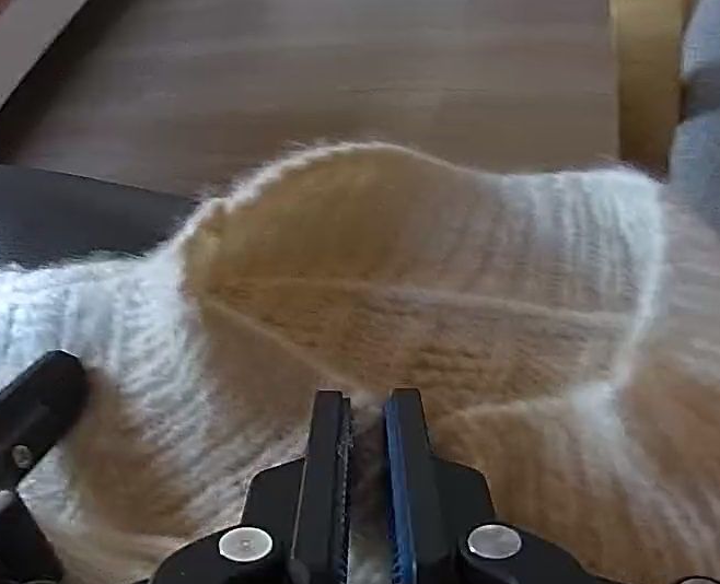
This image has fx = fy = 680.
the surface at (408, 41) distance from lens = 1.119 m
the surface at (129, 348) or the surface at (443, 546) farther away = The surface at (129, 348)
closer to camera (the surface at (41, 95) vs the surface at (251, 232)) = The surface at (251, 232)
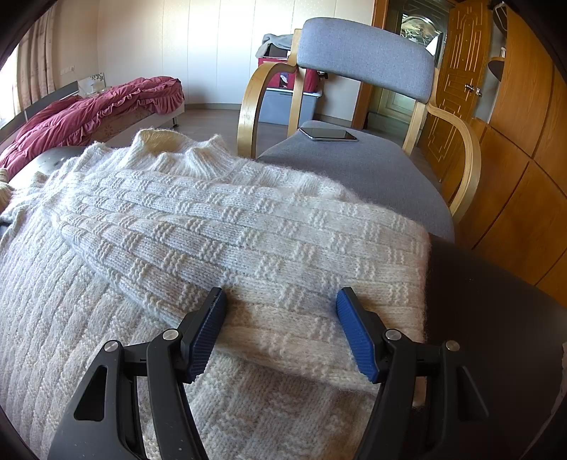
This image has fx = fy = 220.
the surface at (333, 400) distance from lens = 0.080 m
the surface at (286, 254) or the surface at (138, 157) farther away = The surface at (138, 157)
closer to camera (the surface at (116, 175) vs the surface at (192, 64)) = The surface at (116, 175)
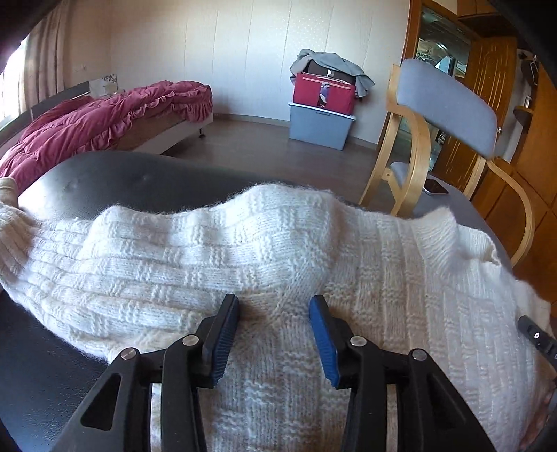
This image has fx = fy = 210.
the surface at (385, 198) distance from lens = 1.247 m
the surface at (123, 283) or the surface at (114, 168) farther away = The surface at (114, 168)
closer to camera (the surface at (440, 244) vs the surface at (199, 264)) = The surface at (199, 264)
